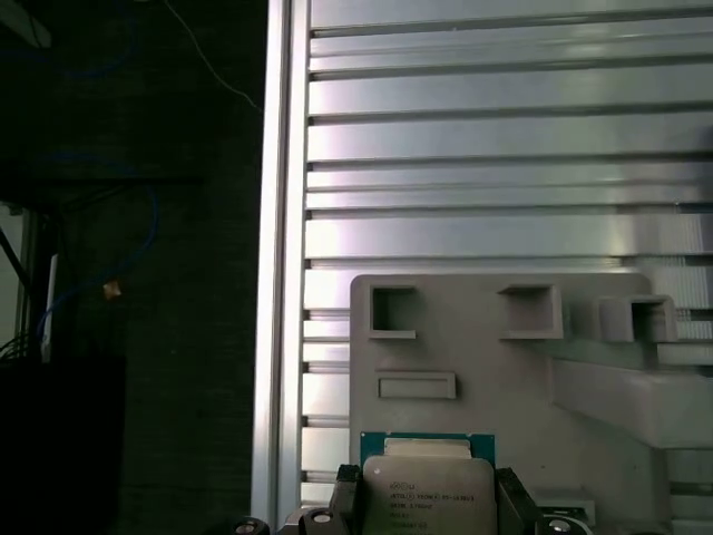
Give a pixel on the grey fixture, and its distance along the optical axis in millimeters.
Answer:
(501, 357), 323 millimeters

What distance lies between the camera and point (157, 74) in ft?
4.450

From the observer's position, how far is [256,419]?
329 mm

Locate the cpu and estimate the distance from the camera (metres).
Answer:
(428, 496), 0.142 metres

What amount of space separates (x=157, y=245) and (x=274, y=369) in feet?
3.621

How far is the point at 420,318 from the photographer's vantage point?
0.327 meters

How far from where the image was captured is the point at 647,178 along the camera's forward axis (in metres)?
0.335

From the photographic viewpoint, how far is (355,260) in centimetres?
34.3

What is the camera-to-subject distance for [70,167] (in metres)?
1.342

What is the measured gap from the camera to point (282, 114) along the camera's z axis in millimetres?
367

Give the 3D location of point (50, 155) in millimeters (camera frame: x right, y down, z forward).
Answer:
(-948, -367, 1351)

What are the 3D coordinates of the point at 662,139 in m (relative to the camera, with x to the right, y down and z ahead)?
(0.236, -0.104, 0.337)

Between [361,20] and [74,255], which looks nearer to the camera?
[361,20]

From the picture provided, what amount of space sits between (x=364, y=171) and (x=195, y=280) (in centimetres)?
103.7

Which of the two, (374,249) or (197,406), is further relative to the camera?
(197,406)

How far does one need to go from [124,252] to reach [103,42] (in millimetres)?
686

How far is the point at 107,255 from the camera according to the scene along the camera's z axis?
129.6cm

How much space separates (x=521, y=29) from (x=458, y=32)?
0.051 metres
